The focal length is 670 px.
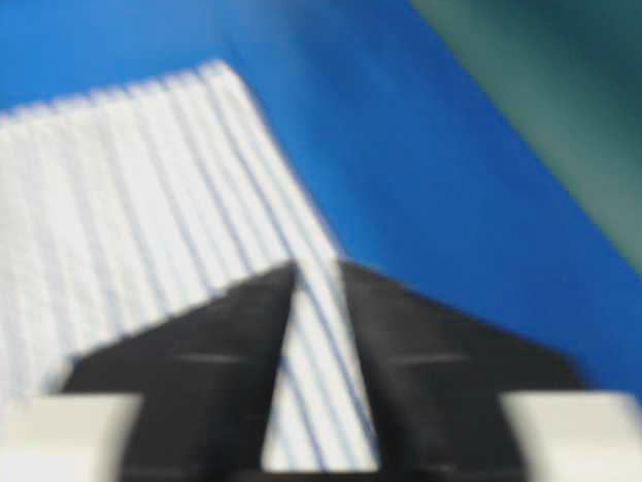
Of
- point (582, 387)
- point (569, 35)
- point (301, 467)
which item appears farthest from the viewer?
point (569, 35)

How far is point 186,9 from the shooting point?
572mm

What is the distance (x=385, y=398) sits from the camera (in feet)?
0.403

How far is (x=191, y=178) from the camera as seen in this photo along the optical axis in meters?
0.442

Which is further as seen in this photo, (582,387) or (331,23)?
(331,23)

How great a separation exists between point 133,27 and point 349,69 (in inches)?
7.34

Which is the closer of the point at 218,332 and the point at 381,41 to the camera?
the point at 218,332

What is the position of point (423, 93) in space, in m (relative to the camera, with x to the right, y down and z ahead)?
(0.076, -0.110, 0.500)

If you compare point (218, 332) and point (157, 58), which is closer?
point (218, 332)

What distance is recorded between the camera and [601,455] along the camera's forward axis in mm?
77

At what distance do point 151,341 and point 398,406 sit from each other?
0.043m

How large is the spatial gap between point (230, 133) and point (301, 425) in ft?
0.734

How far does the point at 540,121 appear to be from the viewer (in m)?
0.469

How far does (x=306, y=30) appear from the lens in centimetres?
55.3

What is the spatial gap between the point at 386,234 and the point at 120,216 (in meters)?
0.167

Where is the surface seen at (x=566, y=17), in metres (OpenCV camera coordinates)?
(0.170, -0.155, 0.466)

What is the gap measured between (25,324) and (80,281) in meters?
0.038

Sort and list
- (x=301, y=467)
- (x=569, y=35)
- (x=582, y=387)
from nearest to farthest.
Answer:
(x=582, y=387) < (x=301, y=467) < (x=569, y=35)

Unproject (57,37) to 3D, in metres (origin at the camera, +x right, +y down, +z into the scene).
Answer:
(-0.215, -0.166, 0.546)

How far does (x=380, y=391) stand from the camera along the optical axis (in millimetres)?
126

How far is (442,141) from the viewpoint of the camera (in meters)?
0.465

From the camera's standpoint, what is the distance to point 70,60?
0.526 m
